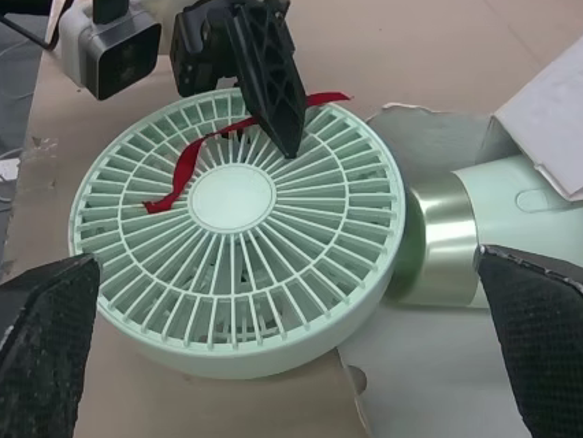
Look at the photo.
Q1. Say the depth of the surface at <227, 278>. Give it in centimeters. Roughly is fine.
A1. Approx. 20 cm.

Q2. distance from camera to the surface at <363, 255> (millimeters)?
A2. Approx. 202 mm.

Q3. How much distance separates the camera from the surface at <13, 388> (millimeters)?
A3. Approx. 61 mm.

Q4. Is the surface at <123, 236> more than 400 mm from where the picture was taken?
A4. No.

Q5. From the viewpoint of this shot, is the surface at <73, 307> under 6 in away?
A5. Yes.

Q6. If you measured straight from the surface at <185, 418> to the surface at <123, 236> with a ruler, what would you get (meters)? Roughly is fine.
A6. Approx. 0.09 m.

